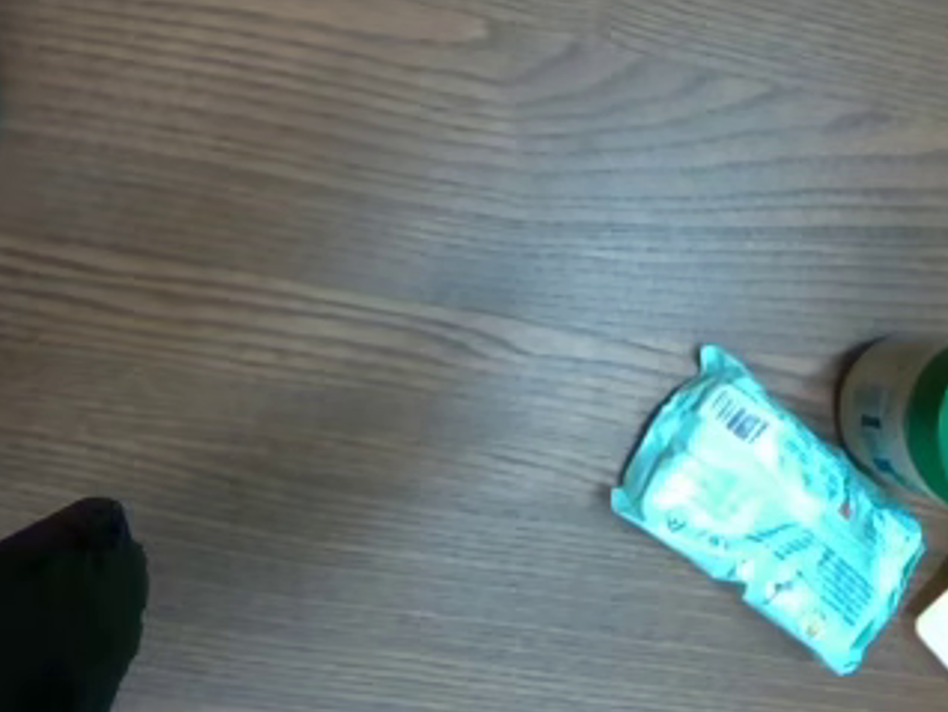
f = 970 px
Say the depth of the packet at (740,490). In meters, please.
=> That's 0.390 meters.
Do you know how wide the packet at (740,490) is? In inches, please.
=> My estimate is 2.7 inches.
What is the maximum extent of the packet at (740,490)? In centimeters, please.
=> 12.1 centimeters.
